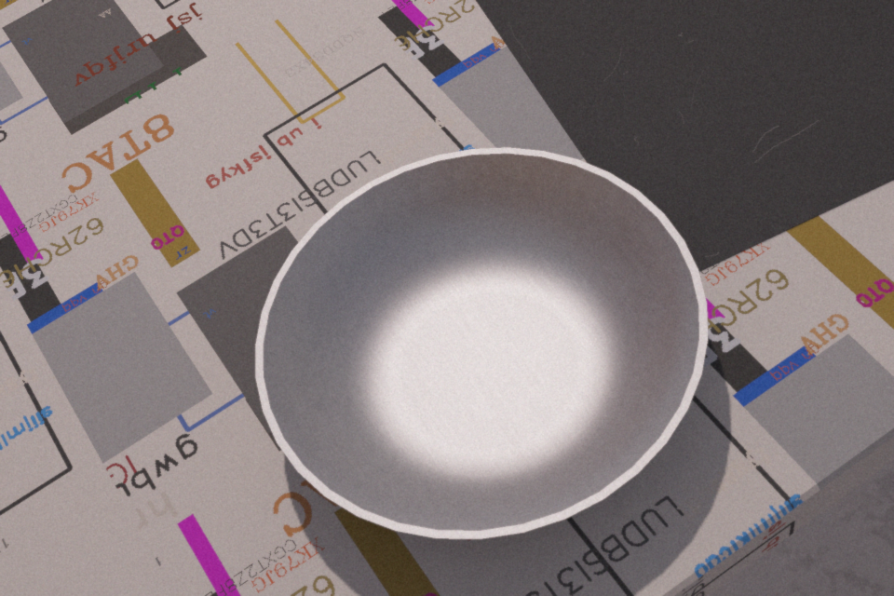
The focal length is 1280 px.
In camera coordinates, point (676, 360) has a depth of 48.1 centimetres.
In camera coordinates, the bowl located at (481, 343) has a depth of 52.3 centimetres.
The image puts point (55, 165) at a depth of 62.3 centimetres.
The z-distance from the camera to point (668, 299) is 49.8 centimetres.
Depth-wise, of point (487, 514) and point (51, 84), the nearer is point (487, 514).
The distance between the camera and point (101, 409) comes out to 54.1 centimetres.
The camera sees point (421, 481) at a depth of 48.8 centimetres.
